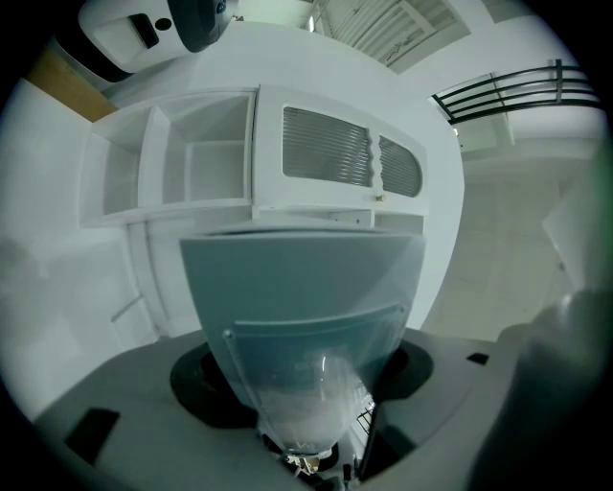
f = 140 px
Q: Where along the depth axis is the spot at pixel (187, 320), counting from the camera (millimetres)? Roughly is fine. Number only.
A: 472
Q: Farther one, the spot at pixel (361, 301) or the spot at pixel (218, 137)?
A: spot at pixel (218, 137)
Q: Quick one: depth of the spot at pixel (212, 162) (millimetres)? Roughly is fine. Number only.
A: 413
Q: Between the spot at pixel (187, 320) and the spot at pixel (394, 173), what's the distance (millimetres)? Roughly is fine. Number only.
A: 969
